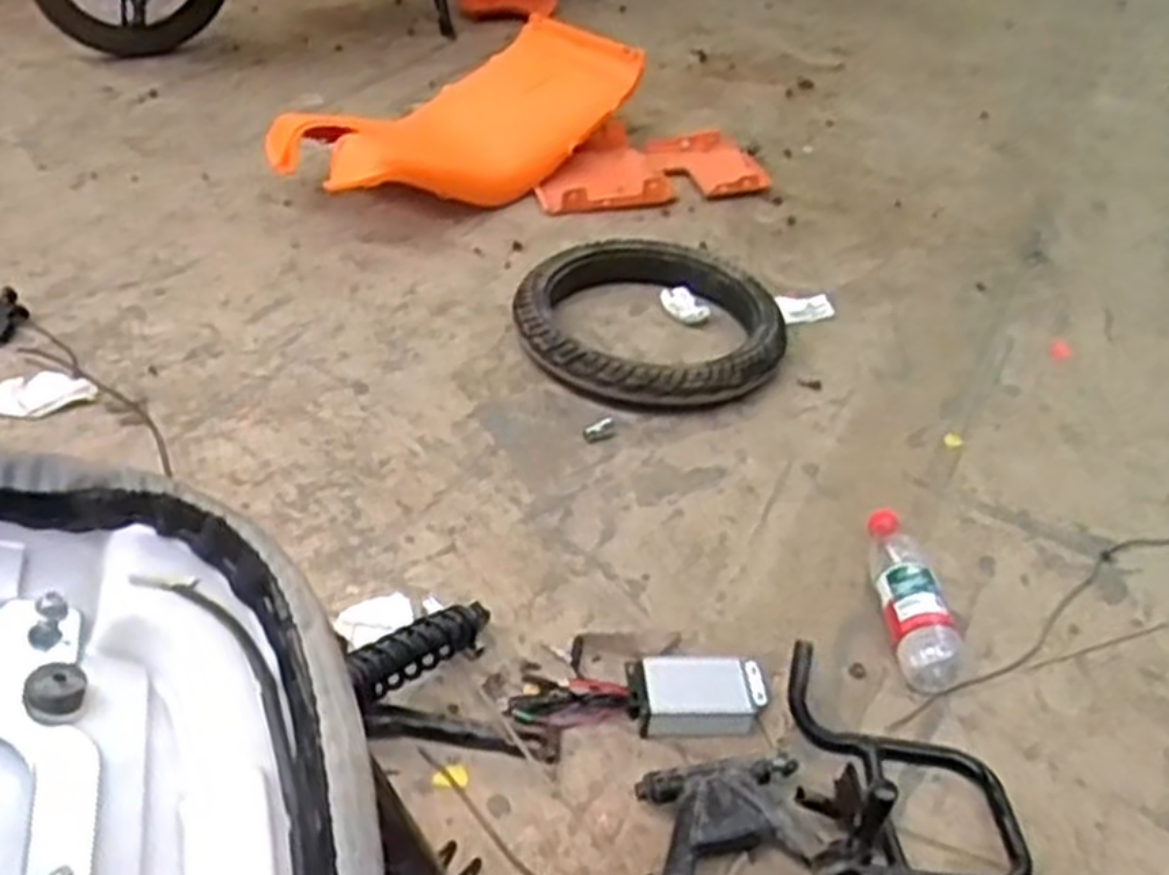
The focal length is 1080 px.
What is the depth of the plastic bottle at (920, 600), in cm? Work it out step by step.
Edges: (877, 509), (946, 690)
True span: about 20.0 cm
Apparent span = sqrt((946 - 877)^2 + (690 - 509)^2) = 194 px
Depth = focal length * true span / apparent span = 1080 * 20.0 / 194 = 111.3 cm
